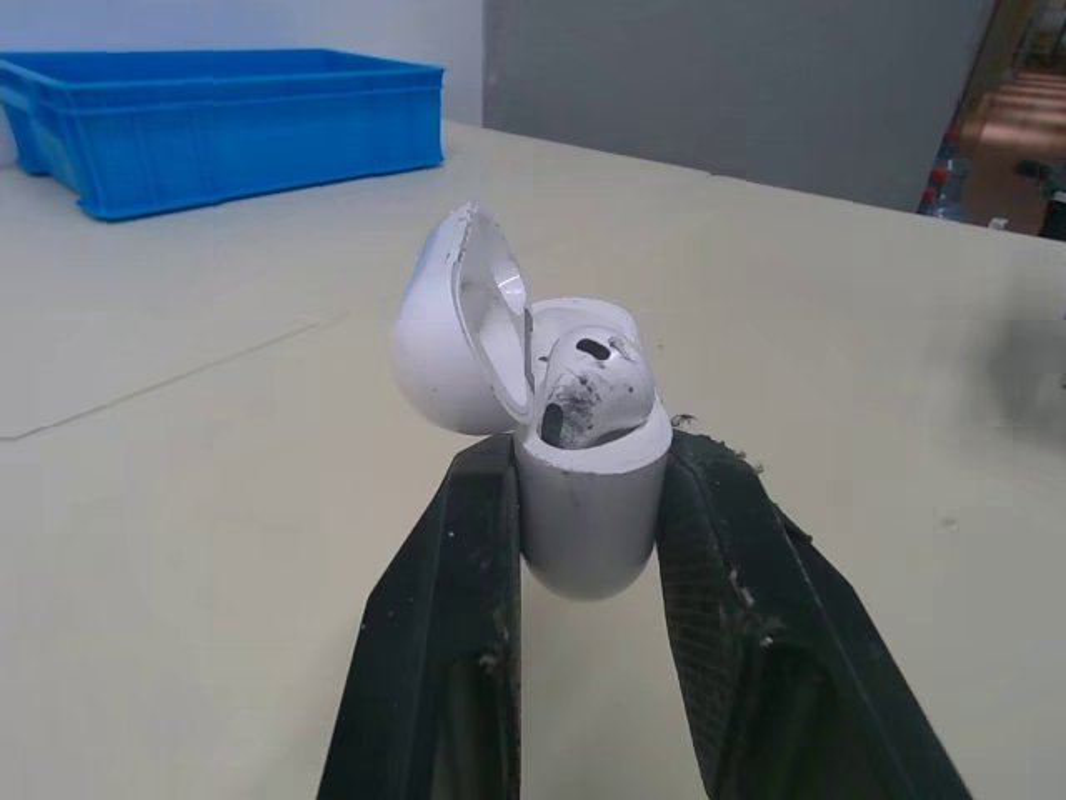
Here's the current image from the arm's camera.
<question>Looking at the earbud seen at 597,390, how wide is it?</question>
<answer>Around 1.3 cm</answer>
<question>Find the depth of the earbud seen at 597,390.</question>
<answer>Around 7.6 cm</answer>
